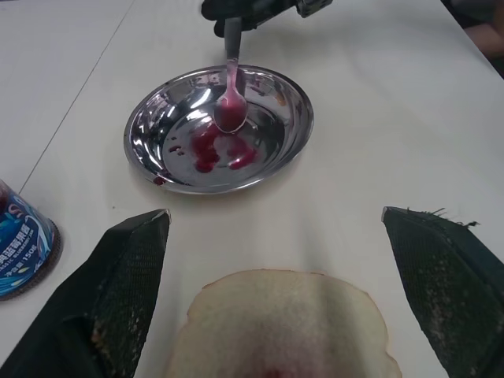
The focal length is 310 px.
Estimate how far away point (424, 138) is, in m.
0.225
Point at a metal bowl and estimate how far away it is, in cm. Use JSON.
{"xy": [174, 143], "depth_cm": 24.3}
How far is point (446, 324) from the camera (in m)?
0.070
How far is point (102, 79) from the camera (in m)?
0.321
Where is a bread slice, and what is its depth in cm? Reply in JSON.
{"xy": [260, 323], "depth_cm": 14.7}
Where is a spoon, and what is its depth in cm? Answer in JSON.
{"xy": [230, 113], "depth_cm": 23.7}
